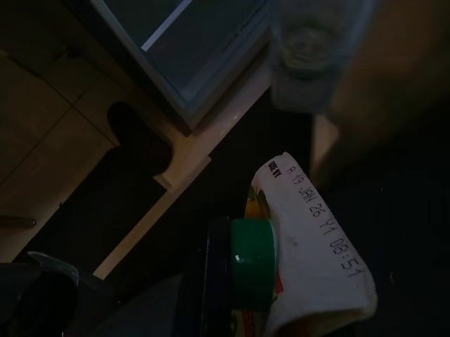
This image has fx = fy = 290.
[request] How far does the camera sit from the green cap? Round it.
[reply] 8 cm
